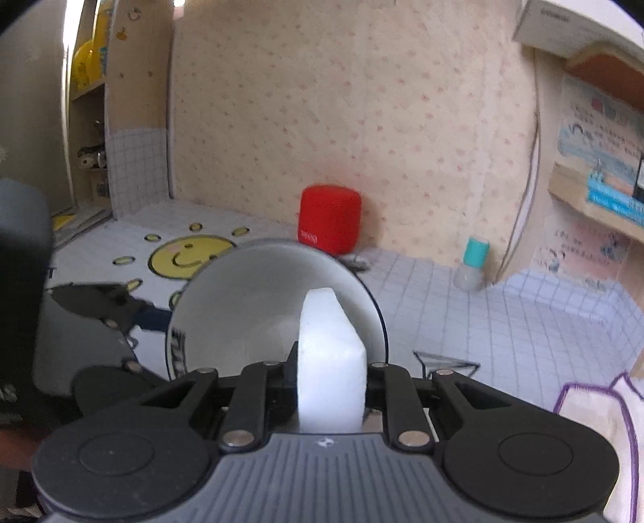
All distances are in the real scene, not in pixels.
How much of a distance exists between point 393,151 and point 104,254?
40.2 centimetres

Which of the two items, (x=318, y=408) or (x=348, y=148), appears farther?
(x=348, y=148)

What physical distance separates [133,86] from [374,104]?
0.404 meters

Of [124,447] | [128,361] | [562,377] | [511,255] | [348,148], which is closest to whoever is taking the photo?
[124,447]

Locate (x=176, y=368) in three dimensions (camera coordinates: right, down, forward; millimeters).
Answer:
(-74, 45, 131)

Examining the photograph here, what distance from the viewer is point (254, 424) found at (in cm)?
6.0

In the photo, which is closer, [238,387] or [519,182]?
[238,387]

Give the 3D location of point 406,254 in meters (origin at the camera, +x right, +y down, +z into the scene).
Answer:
(0.110, -0.033, 0.396)

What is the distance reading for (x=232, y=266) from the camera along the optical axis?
148mm

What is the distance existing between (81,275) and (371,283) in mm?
353

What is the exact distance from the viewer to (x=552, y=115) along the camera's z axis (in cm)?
21.6

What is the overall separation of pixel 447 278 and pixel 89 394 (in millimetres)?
363

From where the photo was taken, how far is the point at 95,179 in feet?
1.517

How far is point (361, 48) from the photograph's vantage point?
0.281 m

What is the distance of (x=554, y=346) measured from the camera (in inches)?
9.42

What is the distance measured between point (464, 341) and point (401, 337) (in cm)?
6.1

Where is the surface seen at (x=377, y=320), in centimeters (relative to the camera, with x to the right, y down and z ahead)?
(2.5, 2.0, 14.4)

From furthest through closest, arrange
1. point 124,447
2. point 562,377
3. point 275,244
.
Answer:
point 562,377 → point 275,244 → point 124,447

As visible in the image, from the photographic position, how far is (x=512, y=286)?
325 millimetres

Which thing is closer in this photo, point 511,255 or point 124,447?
point 124,447

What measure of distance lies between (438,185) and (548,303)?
213 mm

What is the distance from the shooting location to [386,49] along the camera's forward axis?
272 mm

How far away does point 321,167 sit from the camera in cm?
38.8
